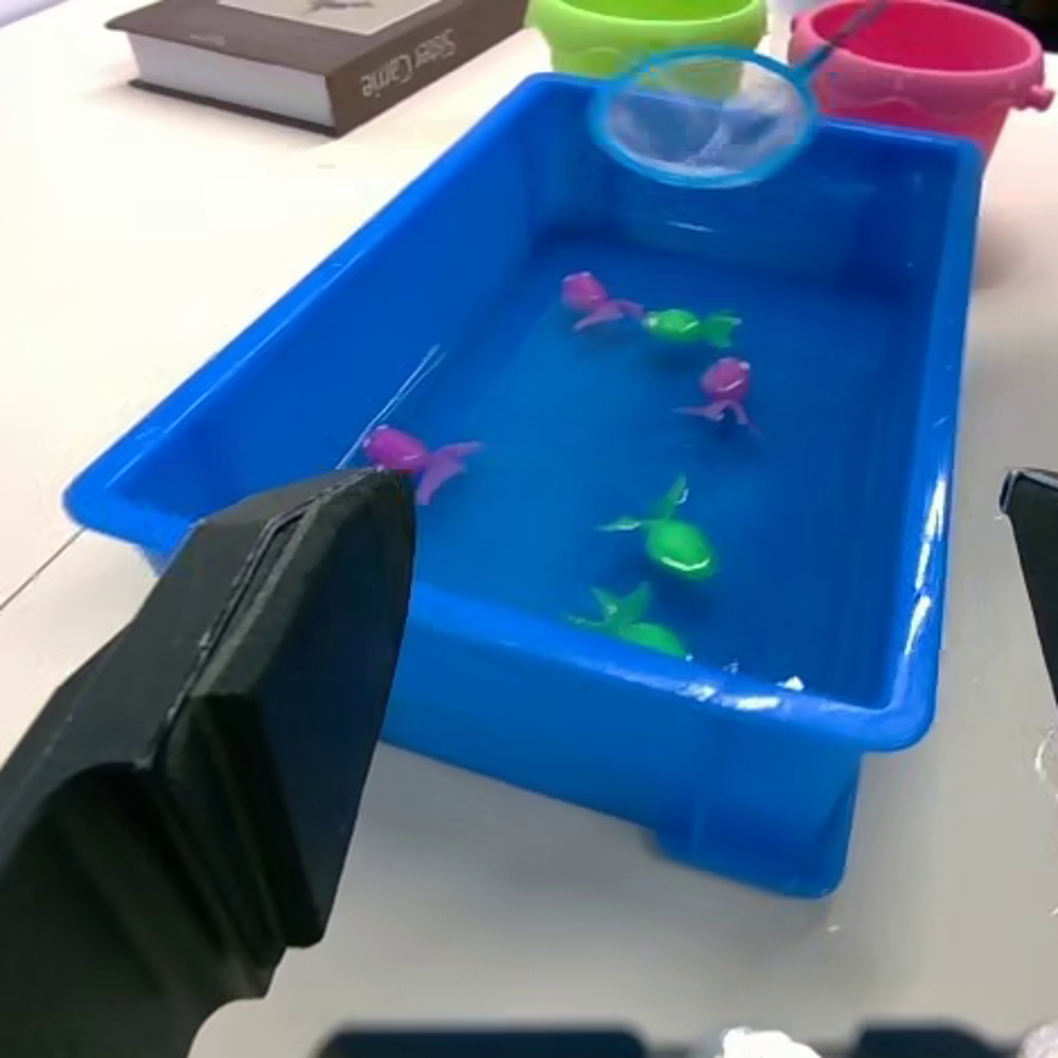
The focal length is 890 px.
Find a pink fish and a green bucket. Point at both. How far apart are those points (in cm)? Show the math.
Pink fish: at (391, 450), depth ≈ 28.5 cm
Green bucket: at (596, 39), depth ≈ 37.3 cm
Gap across the image ≈ 19.3 cm
Depth gap = 37.3 - 28.5 = 8.8 cm
Total distance = √(gap across the image² + depth gap²) = √(19.3² + 8.8²) = 21.2 cm
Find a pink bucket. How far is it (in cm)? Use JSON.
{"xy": [912, 80], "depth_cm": 35.2}
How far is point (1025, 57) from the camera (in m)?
0.39
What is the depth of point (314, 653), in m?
0.07
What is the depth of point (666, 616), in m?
0.26
